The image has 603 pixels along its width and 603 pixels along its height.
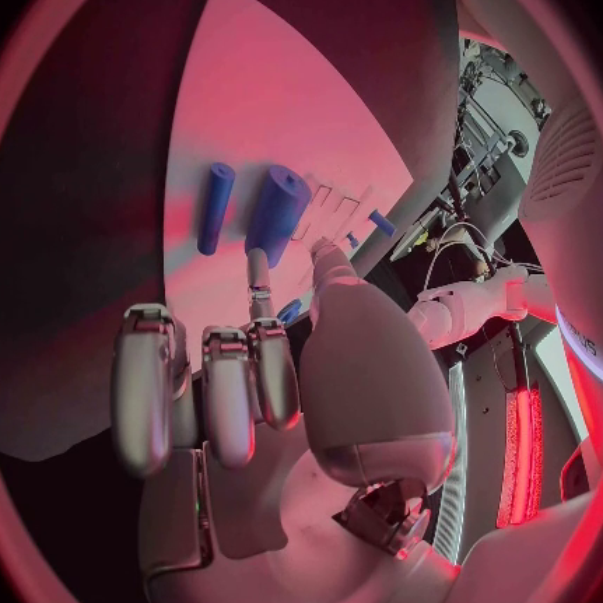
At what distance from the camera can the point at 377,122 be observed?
13.9 centimetres

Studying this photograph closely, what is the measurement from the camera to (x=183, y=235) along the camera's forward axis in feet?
0.358

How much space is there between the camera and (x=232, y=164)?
97 millimetres

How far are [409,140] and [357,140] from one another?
115 millimetres

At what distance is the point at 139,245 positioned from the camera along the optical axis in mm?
90

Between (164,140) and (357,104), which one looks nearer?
(164,140)

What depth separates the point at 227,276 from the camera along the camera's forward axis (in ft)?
0.576

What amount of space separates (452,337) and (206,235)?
0.485 m

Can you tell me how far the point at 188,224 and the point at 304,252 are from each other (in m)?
0.162

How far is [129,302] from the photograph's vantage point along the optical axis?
10.7cm

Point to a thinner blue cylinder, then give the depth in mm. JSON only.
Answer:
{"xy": [214, 204], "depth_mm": 92}

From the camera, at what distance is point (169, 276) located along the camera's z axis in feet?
0.402

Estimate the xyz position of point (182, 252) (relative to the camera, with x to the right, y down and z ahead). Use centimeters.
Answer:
(-8.5, -2.9, 11.7)

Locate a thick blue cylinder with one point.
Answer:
[277,207]

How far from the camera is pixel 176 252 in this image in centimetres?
11.4

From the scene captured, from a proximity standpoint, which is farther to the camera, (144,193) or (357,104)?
(357,104)

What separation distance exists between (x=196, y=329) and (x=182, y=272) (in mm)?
90

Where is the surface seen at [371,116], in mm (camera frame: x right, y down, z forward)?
(62, -130, 129)

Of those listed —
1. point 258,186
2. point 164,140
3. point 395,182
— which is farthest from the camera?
point 395,182
